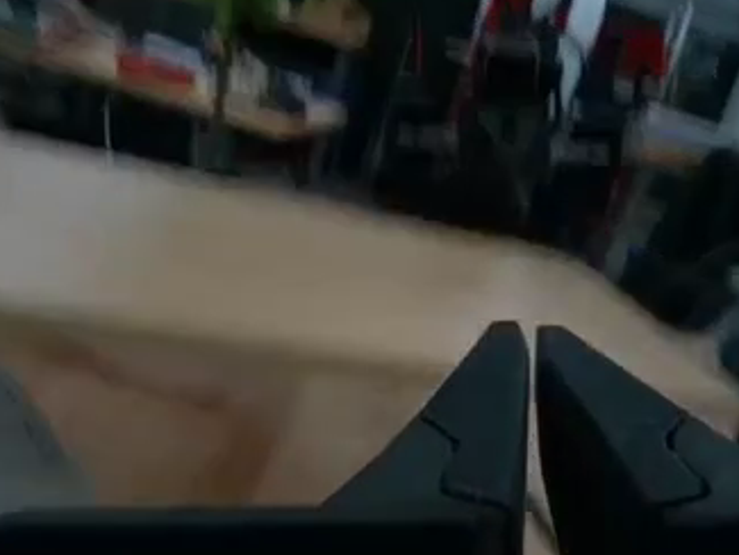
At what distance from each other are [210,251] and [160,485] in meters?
0.147

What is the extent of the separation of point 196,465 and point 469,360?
366 mm

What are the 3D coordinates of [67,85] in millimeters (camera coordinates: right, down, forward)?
(-1001, -647, 2571)

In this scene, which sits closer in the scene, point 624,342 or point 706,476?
point 706,476

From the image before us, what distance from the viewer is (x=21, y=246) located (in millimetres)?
280

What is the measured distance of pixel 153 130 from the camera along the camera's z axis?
257.9cm

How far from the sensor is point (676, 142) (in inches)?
94.82

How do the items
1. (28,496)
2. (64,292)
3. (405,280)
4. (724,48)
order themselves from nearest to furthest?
(64,292), (28,496), (405,280), (724,48)

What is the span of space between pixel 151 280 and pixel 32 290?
0.043 metres

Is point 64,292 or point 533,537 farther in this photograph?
point 533,537

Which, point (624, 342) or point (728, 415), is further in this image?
point (624, 342)

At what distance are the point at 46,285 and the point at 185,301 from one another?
0.045 meters

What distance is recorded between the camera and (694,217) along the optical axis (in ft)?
7.001

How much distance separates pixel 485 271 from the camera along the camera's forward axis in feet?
1.386

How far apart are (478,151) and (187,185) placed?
25.0cm

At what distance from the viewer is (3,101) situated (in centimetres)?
269.5

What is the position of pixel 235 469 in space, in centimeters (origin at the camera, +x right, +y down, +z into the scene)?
(-7.3, 10.7, 43.2)

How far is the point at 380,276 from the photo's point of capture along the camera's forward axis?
0.364 meters

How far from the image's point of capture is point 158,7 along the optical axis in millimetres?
3020

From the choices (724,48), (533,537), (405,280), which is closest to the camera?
(405,280)

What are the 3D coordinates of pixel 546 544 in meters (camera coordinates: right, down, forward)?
(0.108, 0.161, 0.443)

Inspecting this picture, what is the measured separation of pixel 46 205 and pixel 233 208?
0.312 ft

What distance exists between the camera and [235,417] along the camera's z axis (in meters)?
0.482
